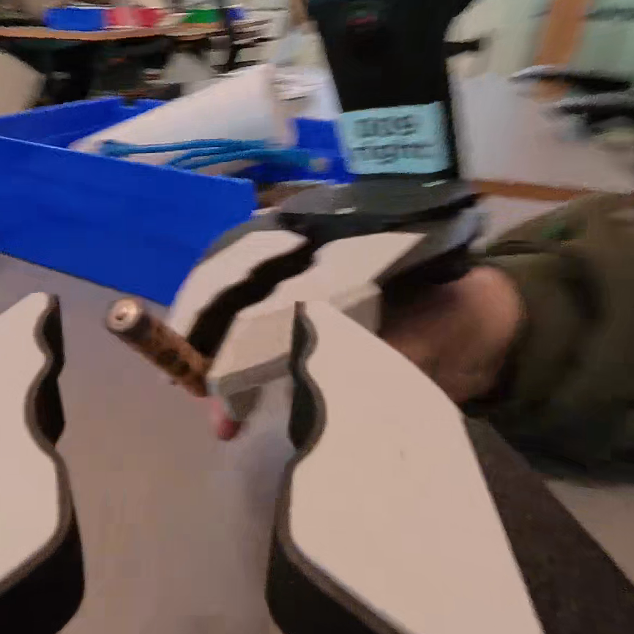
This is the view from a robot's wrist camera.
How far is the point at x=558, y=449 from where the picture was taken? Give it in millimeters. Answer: 308 millimeters
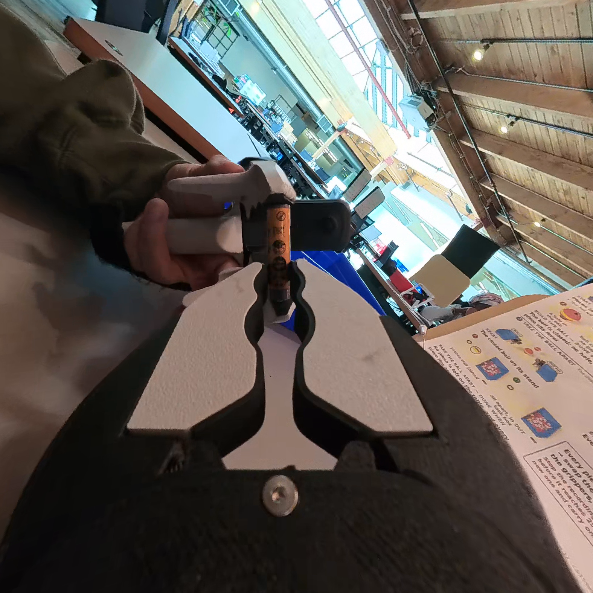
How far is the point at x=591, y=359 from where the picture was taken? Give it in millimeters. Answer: 356 millimeters
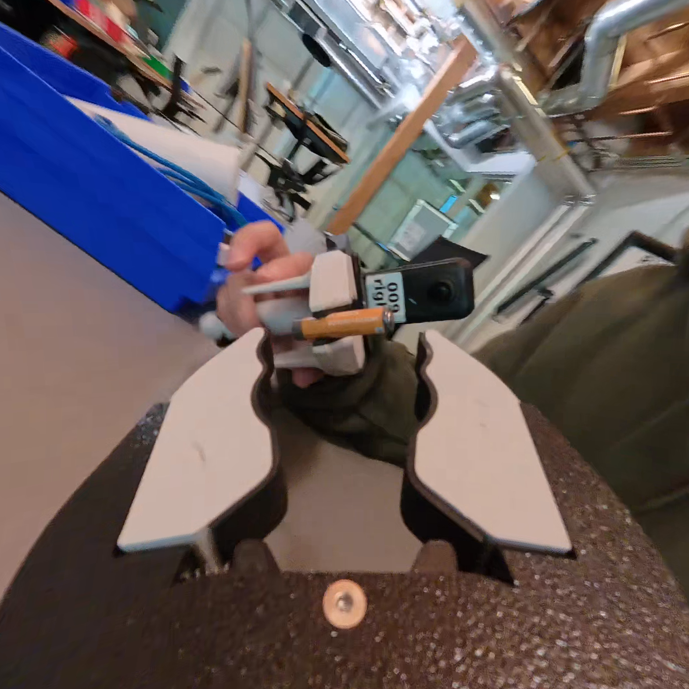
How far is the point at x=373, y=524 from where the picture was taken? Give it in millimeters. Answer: 278 millimeters
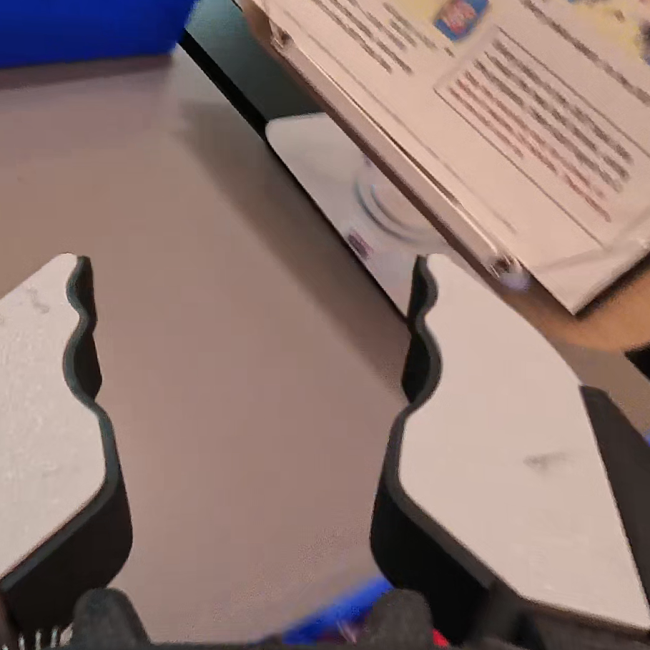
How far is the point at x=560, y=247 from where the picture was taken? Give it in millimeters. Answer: 321 millimeters
